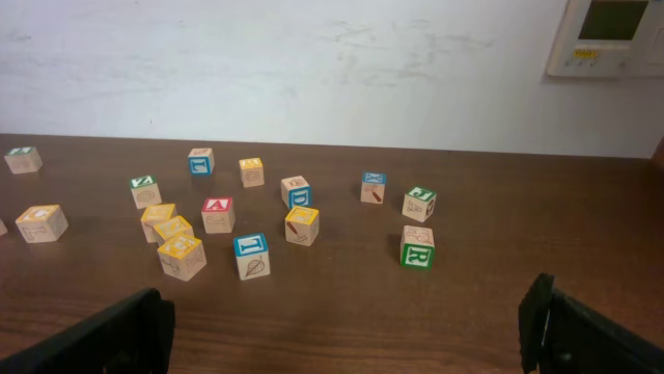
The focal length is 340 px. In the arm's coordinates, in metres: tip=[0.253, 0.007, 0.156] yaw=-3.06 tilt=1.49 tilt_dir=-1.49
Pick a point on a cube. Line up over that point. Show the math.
Cube: pixel (43, 223)
Where the gripper would land: below the image
Error right in the image ≈ -0.310 m
Error up in the image ≈ 0.228 m
Image right, in the arm's axes = (cos(yaw), sin(yaw)) = (cos(-3.06), sin(-3.06)) = (-0.997, -0.082)
Image up, in the arm's axes = (-sin(yaw), cos(yaw)) = (0.082, -0.997)
Move = error right × image right + error up × image up = -0.310 × (-0.997, -0.082) + 0.228 × (0.082, -0.997) = (0.328, -0.202) m
New position = tip + move = (0.253, 0.007) + (0.328, -0.202) = (0.581, -0.195) m
Distance to move = √(0.328² + (-0.202)²) = 0.385 m
Lined up before the move (within 0.02 m)? 0.385 ≥ 0.02, so no
